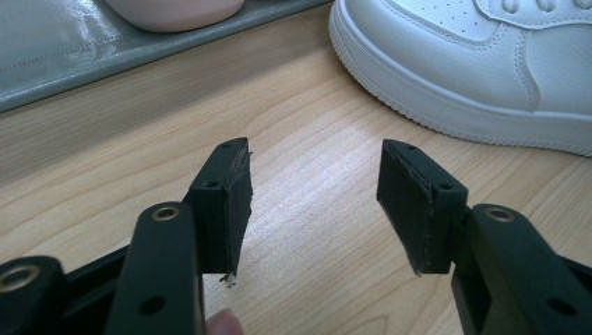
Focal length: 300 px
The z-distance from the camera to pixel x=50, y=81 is 0.169 meters.
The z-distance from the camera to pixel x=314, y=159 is 0.176 meters.
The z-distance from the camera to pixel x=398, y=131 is 0.196 meters.
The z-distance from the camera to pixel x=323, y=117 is 0.192 meters.
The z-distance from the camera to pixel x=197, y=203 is 0.078 meters.
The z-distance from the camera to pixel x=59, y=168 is 0.150 meters.
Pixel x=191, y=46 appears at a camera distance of 0.204 meters.
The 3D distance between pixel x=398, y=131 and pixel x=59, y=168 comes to 0.192 meters.
